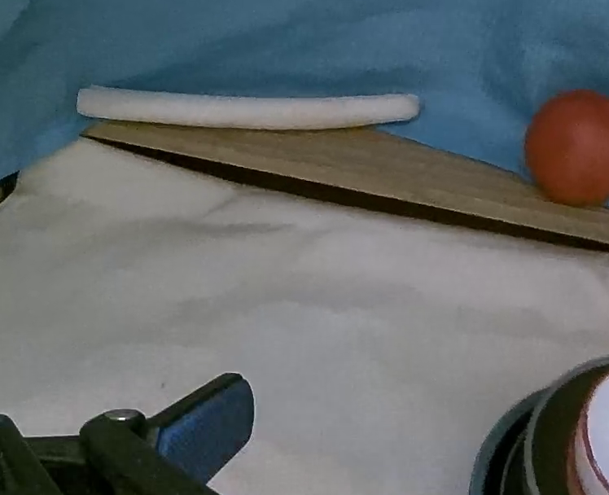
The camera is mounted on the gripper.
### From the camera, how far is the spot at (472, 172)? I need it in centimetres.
36.7 cm.

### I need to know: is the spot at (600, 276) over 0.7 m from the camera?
No.

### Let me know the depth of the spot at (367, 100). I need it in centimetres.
38.9 cm.

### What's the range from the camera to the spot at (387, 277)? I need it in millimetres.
375 mm.

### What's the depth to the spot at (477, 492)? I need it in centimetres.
23.2 cm.

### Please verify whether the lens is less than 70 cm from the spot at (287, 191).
Yes.

